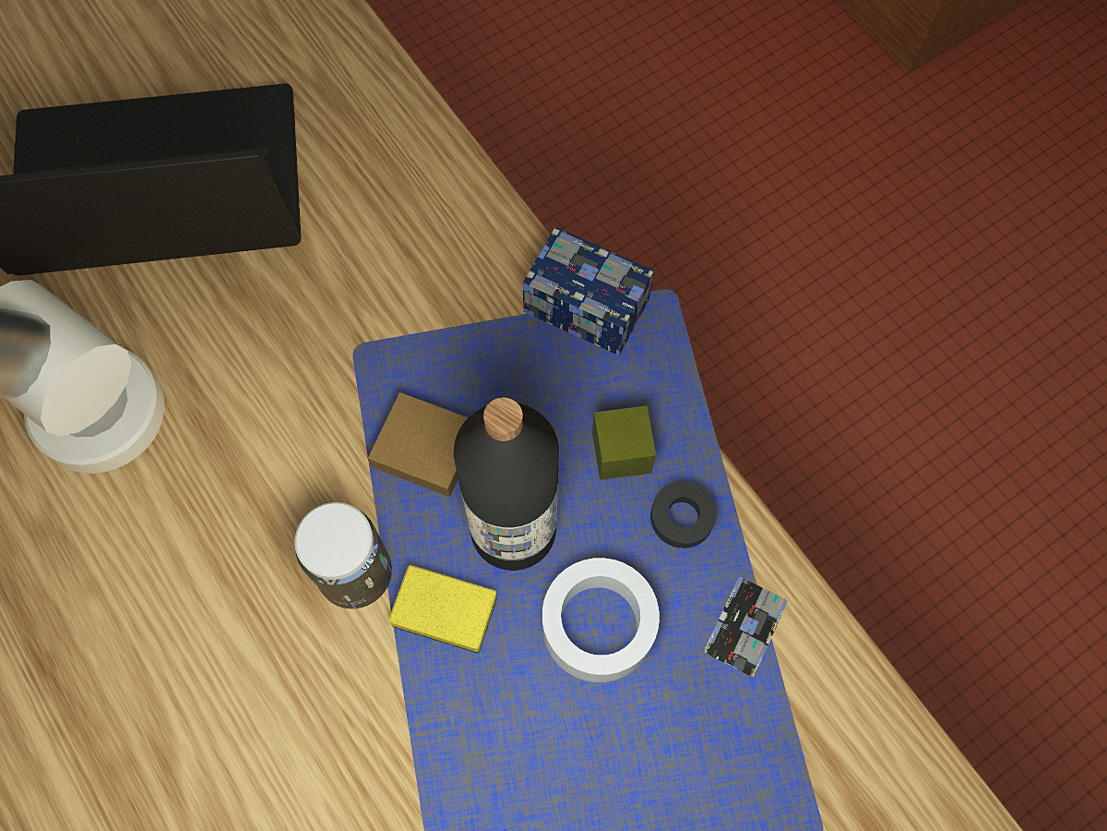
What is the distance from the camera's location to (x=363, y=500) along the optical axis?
1.156 meters

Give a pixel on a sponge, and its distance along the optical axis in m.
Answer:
(443, 608), 1.088 m

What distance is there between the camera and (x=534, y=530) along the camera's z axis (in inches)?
40.03

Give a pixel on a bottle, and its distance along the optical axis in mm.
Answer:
(508,483), 901 mm

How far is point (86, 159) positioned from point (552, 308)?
1.899 feet

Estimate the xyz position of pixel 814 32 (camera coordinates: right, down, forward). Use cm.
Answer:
(50.6, -74.2, 216.6)

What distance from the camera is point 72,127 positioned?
4.301 feet

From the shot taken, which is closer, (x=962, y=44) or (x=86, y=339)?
(x=86, y=339)

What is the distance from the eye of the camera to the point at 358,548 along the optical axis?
3.294 ft

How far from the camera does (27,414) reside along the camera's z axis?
102.8 cm

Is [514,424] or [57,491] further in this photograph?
[57,491]

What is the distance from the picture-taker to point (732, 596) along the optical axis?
112.0 cm

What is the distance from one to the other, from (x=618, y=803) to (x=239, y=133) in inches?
33.77

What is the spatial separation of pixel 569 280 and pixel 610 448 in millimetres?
188

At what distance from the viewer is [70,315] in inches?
41.03

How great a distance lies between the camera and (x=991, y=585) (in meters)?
1.762

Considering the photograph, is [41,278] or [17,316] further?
[41,278]

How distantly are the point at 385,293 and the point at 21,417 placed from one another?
16.01 inches

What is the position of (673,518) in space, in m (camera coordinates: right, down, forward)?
(0.124, 0.106, 1.151)
